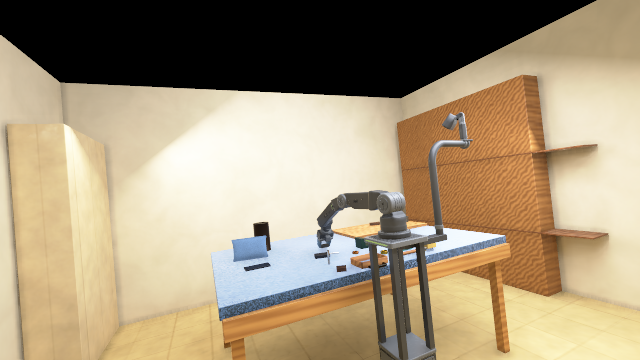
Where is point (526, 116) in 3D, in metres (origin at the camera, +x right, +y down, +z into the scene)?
(1.810, -0.557, 2.388)

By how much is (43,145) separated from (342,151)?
2.851 meters

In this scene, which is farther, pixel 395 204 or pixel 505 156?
pixel 505 156

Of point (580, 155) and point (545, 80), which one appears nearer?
point (580, 155)

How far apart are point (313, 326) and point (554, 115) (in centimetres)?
275.7

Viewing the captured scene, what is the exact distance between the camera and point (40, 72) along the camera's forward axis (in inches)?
87.78

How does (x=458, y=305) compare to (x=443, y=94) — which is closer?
(x=458, y=305)

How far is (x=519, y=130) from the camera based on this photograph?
96.43 inches

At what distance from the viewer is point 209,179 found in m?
3.006

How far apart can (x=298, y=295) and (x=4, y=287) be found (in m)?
1.864

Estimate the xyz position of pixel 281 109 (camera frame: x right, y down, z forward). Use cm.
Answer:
(-47.8, -87.5, 338.1)

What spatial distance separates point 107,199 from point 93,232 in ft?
1.626

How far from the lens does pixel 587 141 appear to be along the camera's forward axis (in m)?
2.196

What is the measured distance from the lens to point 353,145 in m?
3.758

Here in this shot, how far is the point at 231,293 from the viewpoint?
118.0cm

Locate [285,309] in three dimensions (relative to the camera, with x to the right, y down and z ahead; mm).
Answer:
(-141, 529, 1113)

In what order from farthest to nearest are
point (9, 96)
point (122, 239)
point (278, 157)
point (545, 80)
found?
point (278, 157)
point (122, 239)
point (545, 80)
point (9, 96)

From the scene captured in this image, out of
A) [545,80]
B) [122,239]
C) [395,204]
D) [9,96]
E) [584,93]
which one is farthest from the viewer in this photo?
[122,239]

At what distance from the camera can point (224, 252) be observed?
204.1 centimetres

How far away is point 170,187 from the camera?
2852 millimetres

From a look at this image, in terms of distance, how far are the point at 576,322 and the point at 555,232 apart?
69.5 centimetres

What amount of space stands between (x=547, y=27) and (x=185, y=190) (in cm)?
374.9

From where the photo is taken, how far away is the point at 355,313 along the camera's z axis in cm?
240.3
